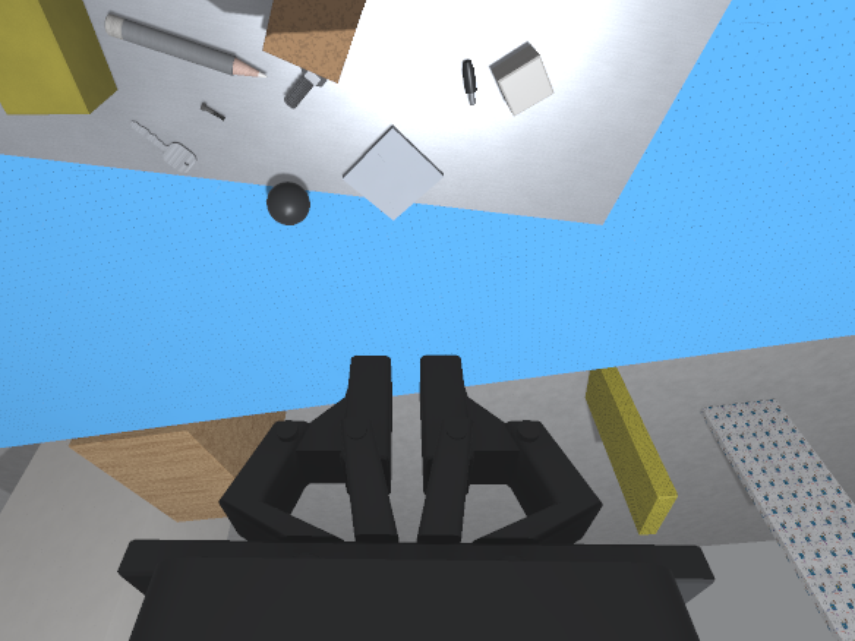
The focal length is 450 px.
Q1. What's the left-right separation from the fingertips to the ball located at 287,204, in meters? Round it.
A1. Roughly 0.10 m to the left.

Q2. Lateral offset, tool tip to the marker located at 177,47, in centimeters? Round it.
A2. Estimate: 17 cm to the left.

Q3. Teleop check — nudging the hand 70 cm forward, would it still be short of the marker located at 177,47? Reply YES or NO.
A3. NO

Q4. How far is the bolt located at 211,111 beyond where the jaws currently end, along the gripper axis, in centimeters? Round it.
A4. 30 cm or so.

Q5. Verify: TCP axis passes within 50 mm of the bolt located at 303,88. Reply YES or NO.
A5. NO

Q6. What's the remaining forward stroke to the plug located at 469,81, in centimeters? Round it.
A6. Close to 30 cm.

